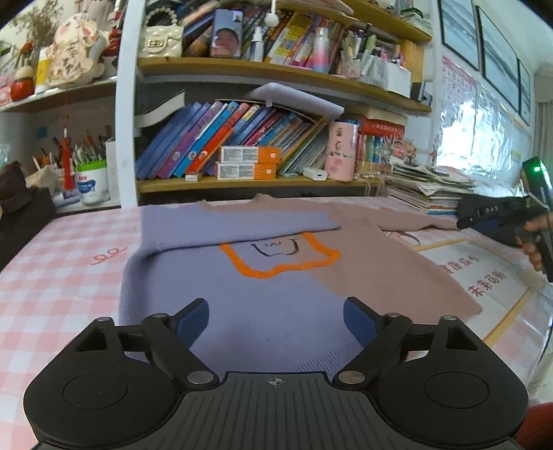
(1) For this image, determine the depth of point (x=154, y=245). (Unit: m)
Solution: roughly 0.306m
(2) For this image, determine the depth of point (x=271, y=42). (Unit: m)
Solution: roughly 0.537m
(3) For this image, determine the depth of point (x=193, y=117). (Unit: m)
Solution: roughly 0.556m
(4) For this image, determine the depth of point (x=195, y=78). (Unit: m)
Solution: roughly 0.546m
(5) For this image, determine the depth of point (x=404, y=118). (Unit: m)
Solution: roughly 0.783m
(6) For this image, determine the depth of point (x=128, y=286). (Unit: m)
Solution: roughly 0.204m
